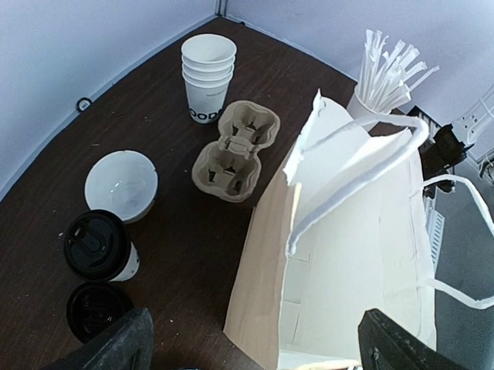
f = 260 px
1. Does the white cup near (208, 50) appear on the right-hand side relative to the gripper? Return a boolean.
False
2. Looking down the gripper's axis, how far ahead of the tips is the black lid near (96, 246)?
142 mm.
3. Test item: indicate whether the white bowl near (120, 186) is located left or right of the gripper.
Left.
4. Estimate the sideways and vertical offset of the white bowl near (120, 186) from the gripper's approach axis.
224 mm left, 65 mm down.
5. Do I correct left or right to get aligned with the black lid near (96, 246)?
Left.
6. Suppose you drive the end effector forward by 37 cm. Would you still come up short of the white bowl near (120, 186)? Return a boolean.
False
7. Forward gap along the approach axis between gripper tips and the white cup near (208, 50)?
400 mm.
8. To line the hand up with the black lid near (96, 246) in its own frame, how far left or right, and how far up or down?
181 mm left, 73 mm down.
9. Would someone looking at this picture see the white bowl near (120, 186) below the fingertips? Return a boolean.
False.
